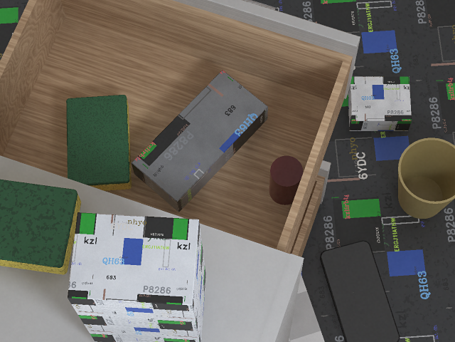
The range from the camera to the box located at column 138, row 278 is 84 centimetres.
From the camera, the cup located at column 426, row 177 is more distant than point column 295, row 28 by 40 centimetres.
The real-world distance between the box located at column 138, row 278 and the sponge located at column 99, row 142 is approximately 37 centimetres.
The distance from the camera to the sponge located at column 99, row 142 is 118 centimetres.
